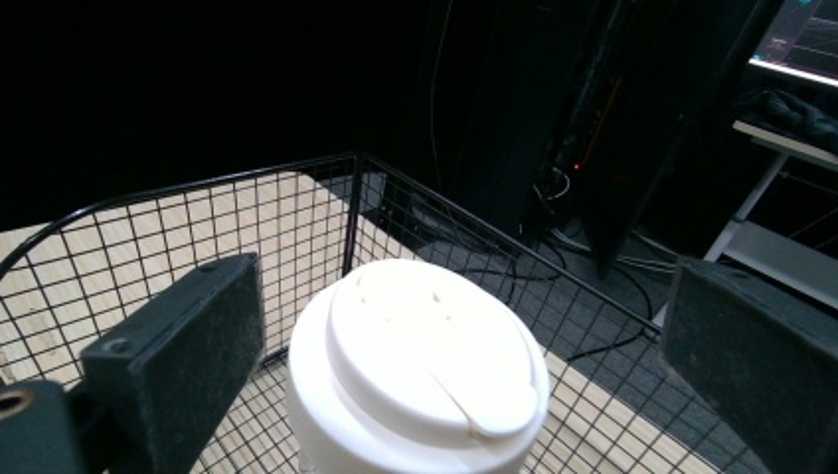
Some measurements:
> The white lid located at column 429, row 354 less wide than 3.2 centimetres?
No.
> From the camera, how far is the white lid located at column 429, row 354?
13 centimetres.
